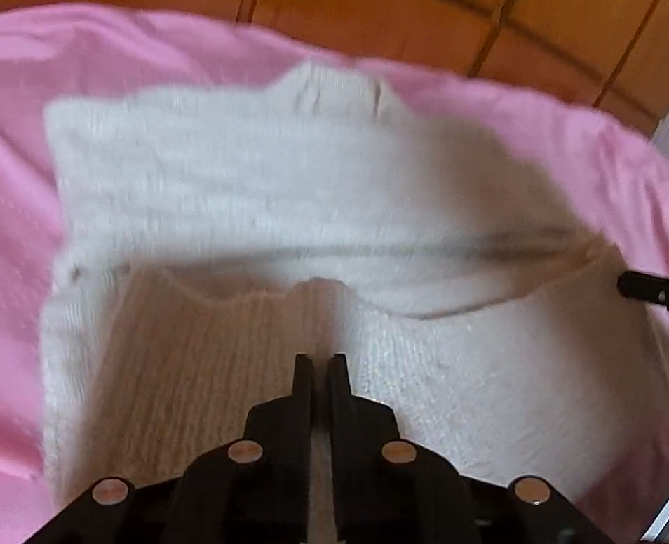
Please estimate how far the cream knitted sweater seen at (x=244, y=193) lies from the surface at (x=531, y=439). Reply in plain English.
A straight line from the cream knitted sweater seen at (x=244, y=193) to the surface at (x=531, y=439) would be 18.2 cm long.
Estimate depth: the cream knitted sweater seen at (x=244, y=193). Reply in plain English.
The distance from the camera to the cream knitted sweater seen at (x=244, y=193) is 21.7 cm.
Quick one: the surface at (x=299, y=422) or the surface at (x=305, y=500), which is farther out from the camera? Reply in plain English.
Of the surface at (x=305, y=500) and the surface at (x=299, y=422), the more distant from the viewpoint is the surface at (x=299, y=422).
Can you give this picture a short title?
Knitted garment on pink cloth
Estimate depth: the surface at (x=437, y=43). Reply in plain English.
Along the camera's viewing axis, the surface at (x=437, y=43) is 56.9 cm out.
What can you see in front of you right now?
I see a pale knitted garment lying partly folded on a pink cloth, with black gripper fingers in front of it and brownish-orange tiles or panels at the top.
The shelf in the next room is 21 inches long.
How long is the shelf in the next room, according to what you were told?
The shelf in the next room is 21 inches long.
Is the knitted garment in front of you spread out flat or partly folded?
It is partly folded, with its lower part brought up over itself.
